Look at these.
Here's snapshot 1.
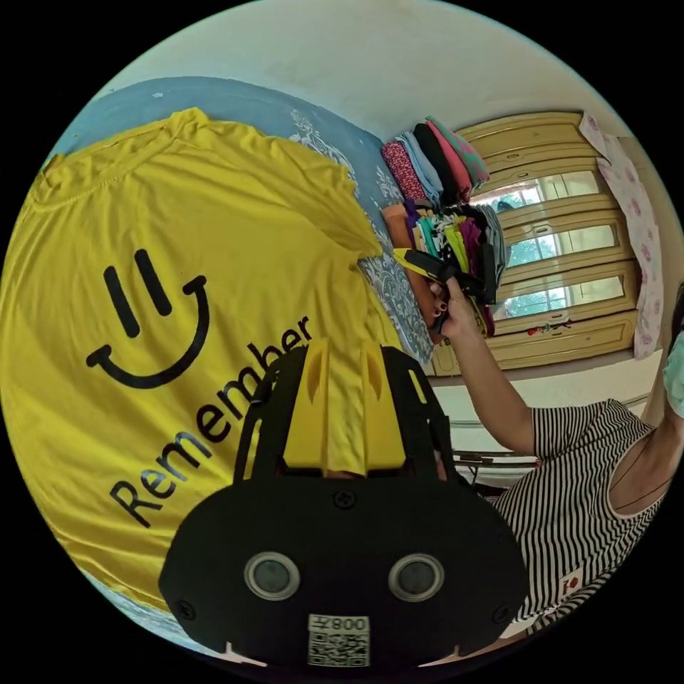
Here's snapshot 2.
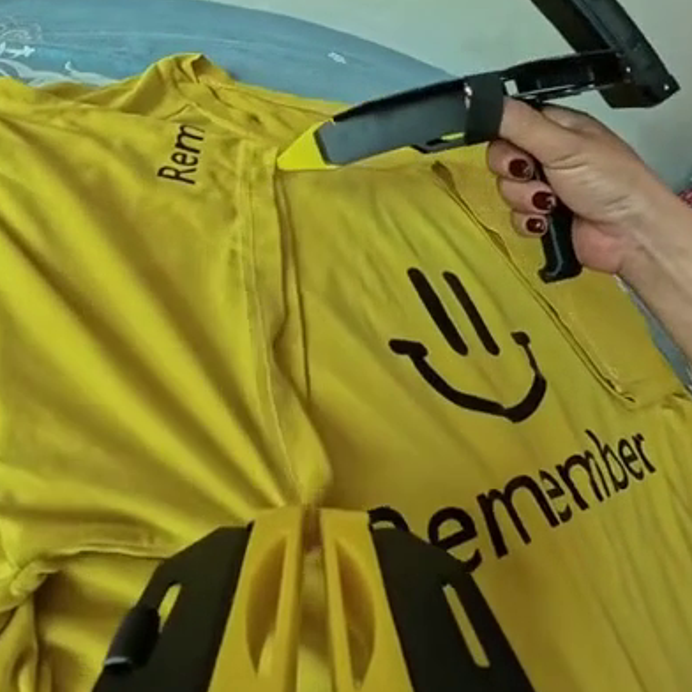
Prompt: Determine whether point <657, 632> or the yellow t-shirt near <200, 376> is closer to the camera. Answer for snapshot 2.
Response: the yellow t-shirt near <200, 376>

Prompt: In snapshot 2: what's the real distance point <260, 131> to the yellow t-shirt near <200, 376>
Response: 33.9 cm

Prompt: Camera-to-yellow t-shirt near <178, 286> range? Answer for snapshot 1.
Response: 20.1 cm

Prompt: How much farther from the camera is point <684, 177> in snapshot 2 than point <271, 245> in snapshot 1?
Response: 128.7 cm

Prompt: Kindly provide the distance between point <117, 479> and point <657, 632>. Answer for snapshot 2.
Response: 46.2 cm

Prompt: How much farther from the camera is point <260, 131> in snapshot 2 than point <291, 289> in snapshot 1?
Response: 19.9 cm

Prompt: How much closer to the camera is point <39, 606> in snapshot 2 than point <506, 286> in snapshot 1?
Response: 129.7 cm

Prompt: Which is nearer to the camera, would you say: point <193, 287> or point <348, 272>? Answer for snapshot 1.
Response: point <193, 287>

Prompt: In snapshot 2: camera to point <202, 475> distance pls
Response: 26.4 cm

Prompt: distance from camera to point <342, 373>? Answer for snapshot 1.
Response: 38.7 cm

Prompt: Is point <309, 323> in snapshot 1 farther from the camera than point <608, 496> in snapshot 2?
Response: no

